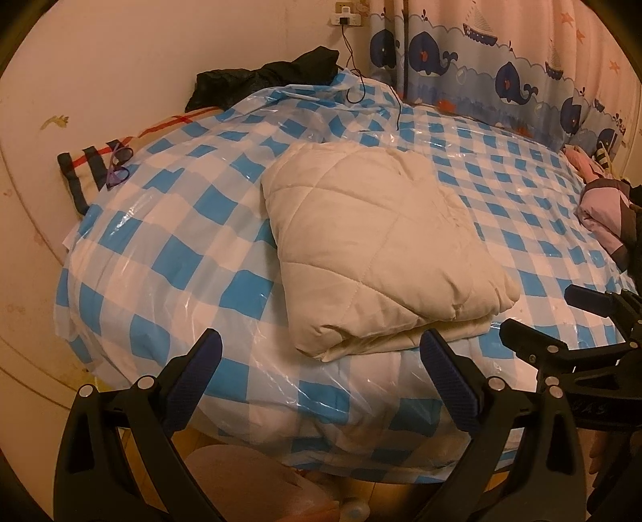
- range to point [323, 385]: 23 centimetres
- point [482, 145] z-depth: 67 centimetres
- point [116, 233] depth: 25 centimetres
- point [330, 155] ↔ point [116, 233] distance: 31 centimetres
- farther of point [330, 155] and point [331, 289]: point [330, 155]
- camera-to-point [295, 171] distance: 31 centimetres
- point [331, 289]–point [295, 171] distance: 19 centimetres
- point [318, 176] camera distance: 28 centimetres
